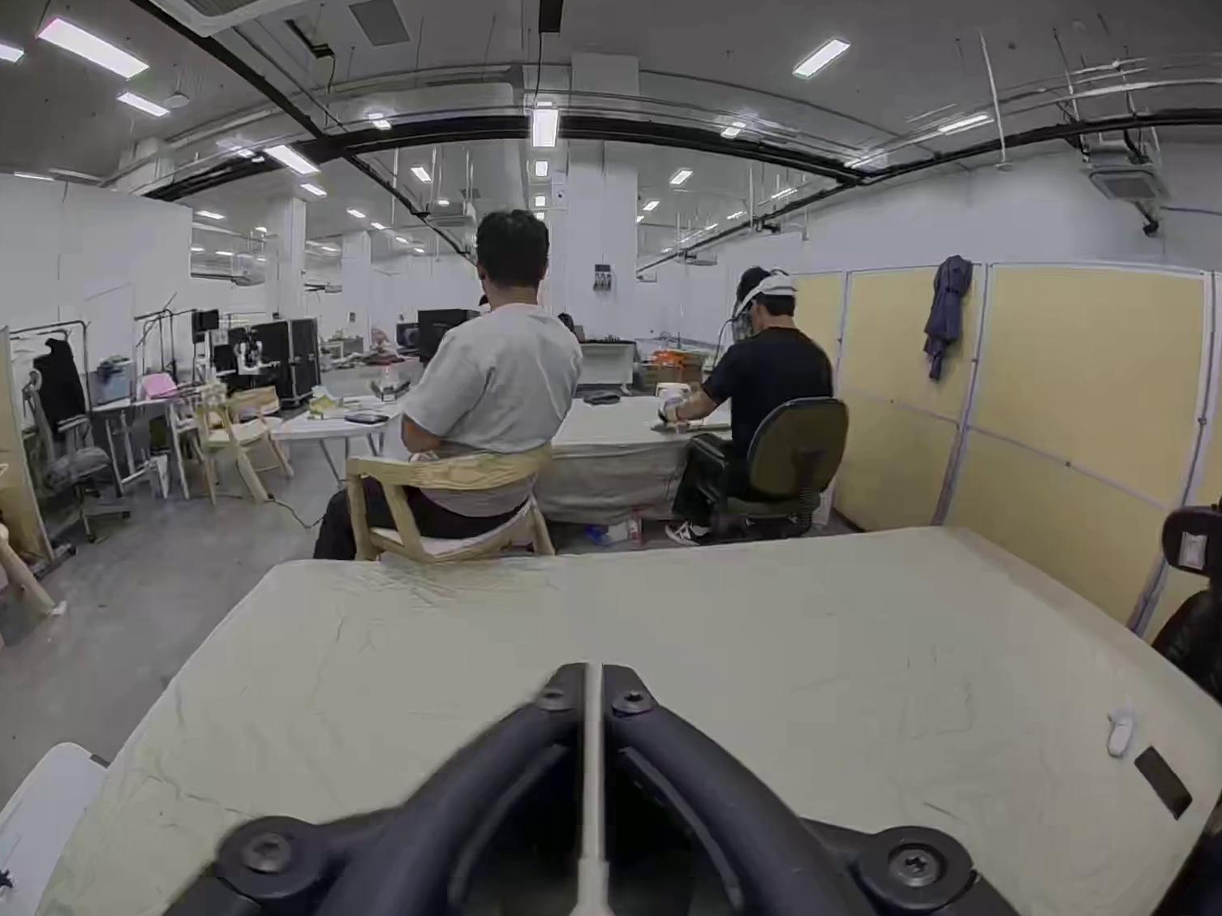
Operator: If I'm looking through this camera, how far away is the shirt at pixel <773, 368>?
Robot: Around 1.50 m.
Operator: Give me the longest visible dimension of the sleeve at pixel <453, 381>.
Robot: Around 0.21 m.
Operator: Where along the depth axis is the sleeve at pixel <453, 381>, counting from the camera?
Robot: Around 0.97 m.
